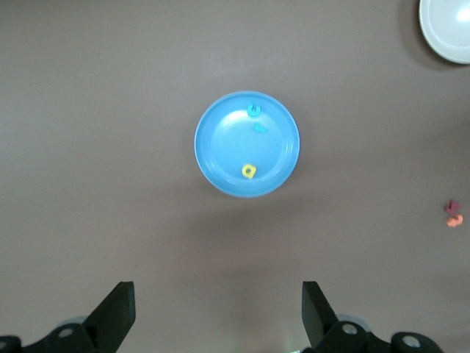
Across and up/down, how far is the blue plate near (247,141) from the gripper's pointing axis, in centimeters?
2.9 cm to the right; 10.2 cm up.
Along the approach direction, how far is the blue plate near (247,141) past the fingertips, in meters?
About 0.400 m.
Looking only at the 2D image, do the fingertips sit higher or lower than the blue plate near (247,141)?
Lower.
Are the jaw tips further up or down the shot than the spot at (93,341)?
Up.
